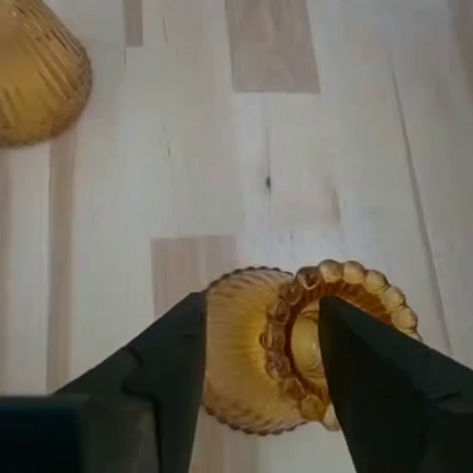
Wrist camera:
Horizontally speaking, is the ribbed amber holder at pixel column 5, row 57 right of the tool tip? No
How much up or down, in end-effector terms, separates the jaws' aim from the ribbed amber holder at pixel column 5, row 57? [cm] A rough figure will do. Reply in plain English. Approximately 6 centimetres up.
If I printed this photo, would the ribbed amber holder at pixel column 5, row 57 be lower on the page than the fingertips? No.
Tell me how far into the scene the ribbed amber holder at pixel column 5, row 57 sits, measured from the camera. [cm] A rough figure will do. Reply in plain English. 15 centimetres, roughly.
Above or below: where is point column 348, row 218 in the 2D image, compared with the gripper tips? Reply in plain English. Point column 348, row 218 appears above the gripper tips in the 2D image.
